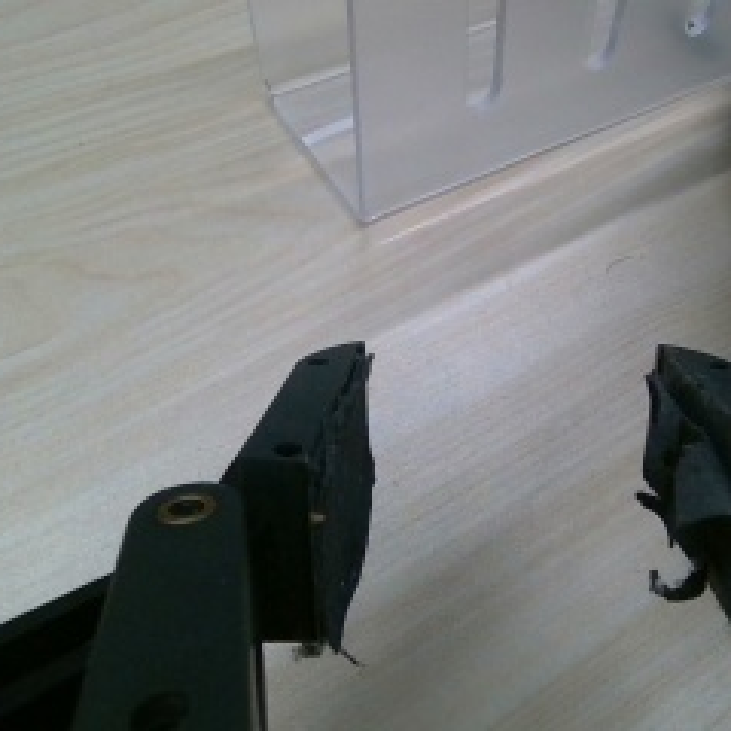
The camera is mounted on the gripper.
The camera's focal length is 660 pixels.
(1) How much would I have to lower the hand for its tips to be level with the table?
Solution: around 3.8 cm
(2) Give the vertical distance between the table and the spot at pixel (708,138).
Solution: around 0.0 cm
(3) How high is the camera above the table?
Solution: around 13.7 cm
